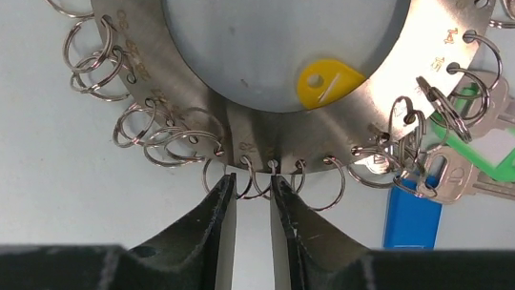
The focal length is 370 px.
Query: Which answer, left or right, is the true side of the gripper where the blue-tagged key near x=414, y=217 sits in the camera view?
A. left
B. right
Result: B
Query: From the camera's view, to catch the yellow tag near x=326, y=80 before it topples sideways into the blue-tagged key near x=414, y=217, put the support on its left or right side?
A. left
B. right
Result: B
